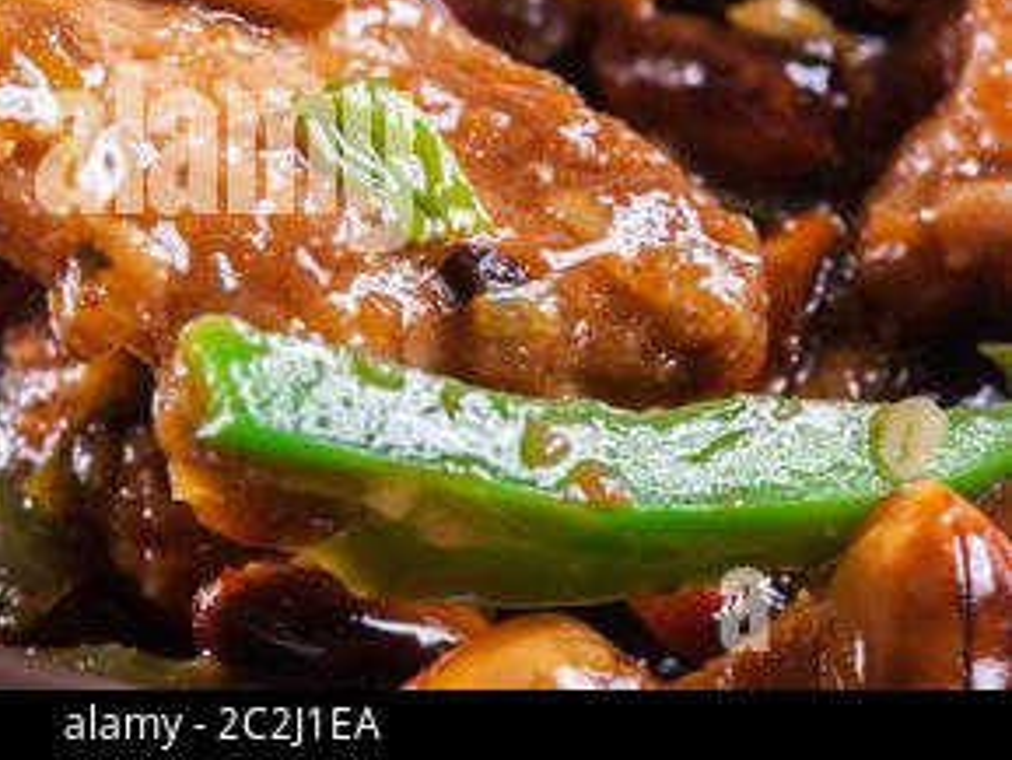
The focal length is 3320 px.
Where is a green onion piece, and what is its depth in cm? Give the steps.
Pixel: (393, 159)
Opposite edges: (316, 92), (477, 232)
Apparent span = √((477 - 316)² + (232 - 92)²) = 213 px
Real span ≈ 1.3 cm
Distance = focal length × real span / apparent span = 3320 × 1.3 / 213 = 20.3 cm
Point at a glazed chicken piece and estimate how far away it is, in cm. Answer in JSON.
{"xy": [229, 78], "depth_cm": 19.7}
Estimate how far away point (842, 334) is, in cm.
21.7
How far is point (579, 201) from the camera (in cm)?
20.1
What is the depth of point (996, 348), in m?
0.21
